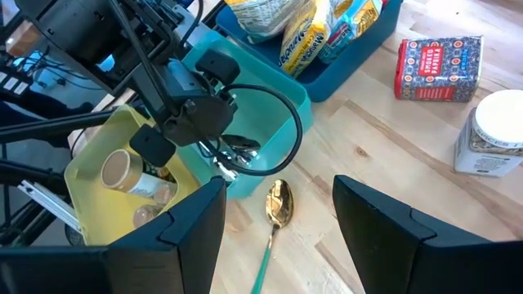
To face the blue bin seen at x=322, y=77 head-on, the hand should translate 6.9 cm to the right and 1.8 cm up.
The left/right displacement of the white lid seen at x=498, y=118 relative to the tool tip is 17.4 cm to the right.
Looking down the gripper's axis, the fingertips are behind the white lid seen at x=498, y=118 by 10.3 cm.
